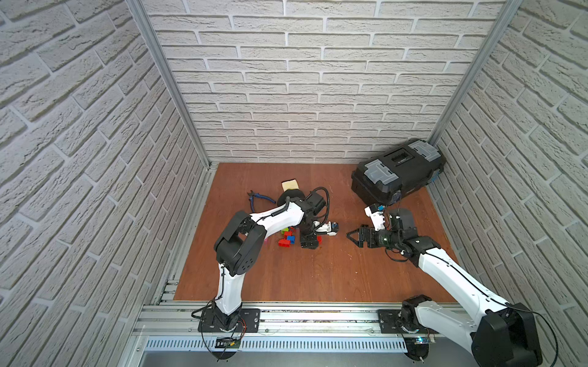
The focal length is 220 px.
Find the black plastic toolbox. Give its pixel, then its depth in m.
(380, 180), 0.925 m
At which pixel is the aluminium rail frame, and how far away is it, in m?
(281, 330), 0.744 m
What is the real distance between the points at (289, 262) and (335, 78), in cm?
77.2
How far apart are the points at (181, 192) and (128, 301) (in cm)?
46.1
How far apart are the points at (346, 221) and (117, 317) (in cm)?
86.3
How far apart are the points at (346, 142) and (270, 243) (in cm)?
64.4
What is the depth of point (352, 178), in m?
1.044
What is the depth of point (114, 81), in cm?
63.4
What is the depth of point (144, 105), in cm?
76.1
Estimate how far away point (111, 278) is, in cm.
64.1
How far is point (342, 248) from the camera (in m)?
0.927
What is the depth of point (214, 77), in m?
0.903
